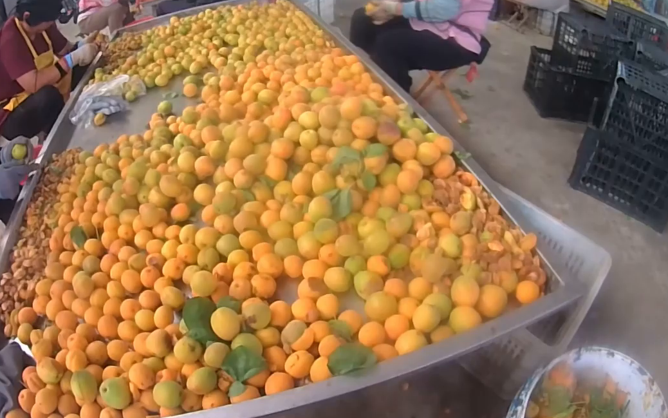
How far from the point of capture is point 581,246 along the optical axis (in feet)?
2.811

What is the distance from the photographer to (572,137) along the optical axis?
1.649m

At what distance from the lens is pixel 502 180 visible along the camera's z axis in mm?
1519

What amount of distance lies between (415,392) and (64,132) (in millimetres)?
1286

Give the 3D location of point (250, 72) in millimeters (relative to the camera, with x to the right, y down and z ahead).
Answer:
(-256, -421, 1148)

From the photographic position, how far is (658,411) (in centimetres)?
44.6

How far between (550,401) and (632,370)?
183mm

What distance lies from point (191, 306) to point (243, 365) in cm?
11.4

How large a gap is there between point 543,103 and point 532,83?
15.4 centimetres

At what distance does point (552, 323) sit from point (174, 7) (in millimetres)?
2736

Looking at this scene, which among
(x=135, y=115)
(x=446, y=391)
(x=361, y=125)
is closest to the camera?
(x=361, y=125)

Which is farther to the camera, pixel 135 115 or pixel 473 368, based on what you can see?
pixel 135 115

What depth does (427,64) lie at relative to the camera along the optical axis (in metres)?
1.539

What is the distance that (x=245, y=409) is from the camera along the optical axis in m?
0.430

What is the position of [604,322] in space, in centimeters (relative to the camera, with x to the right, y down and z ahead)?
(82.8, 33.8, 96.8)

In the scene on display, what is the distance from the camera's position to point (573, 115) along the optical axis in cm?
174.4

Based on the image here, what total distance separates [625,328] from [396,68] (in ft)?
4.031

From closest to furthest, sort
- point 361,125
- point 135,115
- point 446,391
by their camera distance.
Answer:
point 361,125 → point 446,391 → point 135,115

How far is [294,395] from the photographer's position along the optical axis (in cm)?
44.4

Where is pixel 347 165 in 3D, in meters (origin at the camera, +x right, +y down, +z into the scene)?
(0.024, -0.079, 0.717)

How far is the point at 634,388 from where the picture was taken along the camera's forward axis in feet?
1.695

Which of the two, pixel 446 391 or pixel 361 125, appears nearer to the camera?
pixel 361 125
